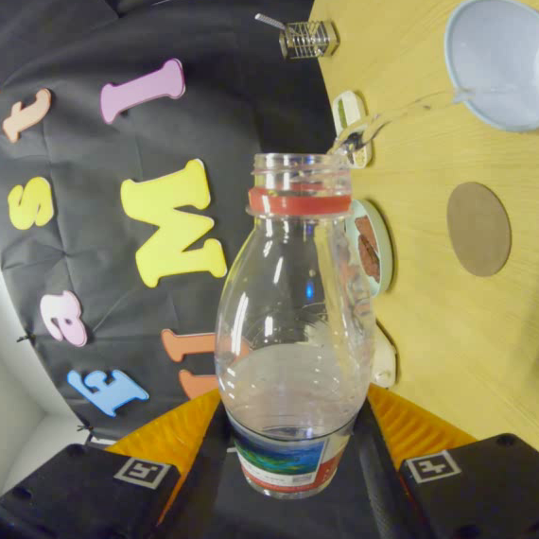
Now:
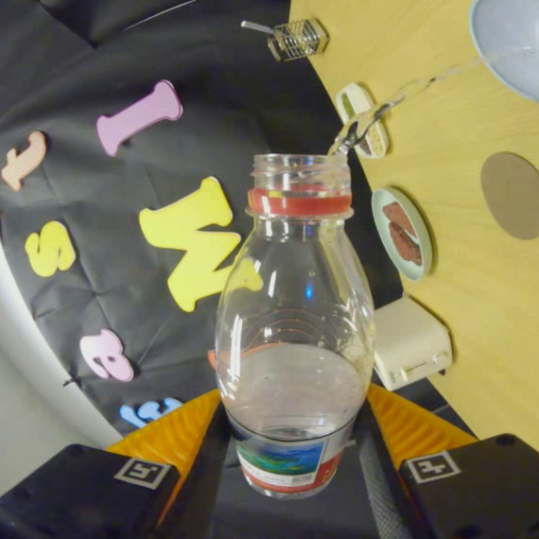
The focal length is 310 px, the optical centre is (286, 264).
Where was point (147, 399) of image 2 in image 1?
[96, 368]
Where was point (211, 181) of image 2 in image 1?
[197, 163]
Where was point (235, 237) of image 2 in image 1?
[209, 222]
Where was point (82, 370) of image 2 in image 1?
[38, 328]
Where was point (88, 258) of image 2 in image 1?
[65, 218]
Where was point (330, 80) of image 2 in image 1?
[332, 84]
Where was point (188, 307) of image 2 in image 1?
[151, 283]
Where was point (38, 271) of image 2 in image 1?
[15, 223]
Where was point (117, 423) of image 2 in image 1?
[63, 387]
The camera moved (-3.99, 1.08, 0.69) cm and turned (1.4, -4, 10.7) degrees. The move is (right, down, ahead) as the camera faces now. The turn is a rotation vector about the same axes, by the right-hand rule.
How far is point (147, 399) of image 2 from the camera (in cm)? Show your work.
In image 1: (96, 368)
Lens distortion: too large to triangulate
Estimated depth ≈ 104.8 cm
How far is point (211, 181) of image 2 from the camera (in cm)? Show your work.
In image 1: (197, 163)
Lens distortion: too large to triangulate
Estimated depth ≈ 80.8 cm
